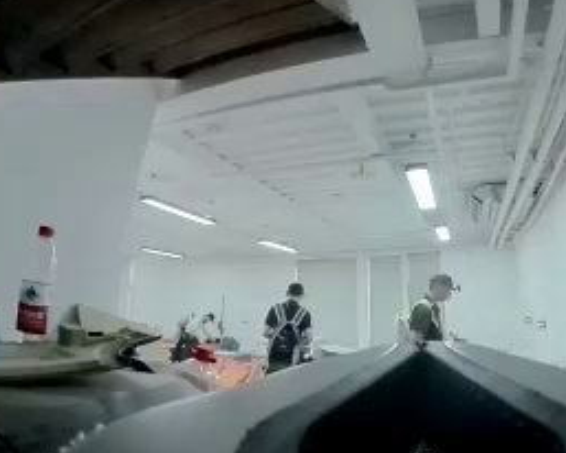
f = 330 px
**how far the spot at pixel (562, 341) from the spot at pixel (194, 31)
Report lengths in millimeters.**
4017 millimeters.

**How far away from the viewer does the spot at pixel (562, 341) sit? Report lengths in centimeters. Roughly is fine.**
258 centimeters.

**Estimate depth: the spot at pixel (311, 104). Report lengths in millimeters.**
2359 millimeters.

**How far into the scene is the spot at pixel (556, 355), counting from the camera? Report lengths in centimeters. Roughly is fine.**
281 centimeters.

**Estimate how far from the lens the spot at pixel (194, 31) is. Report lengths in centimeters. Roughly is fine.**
132 centimeters.

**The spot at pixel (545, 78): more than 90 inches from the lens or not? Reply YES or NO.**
NO.

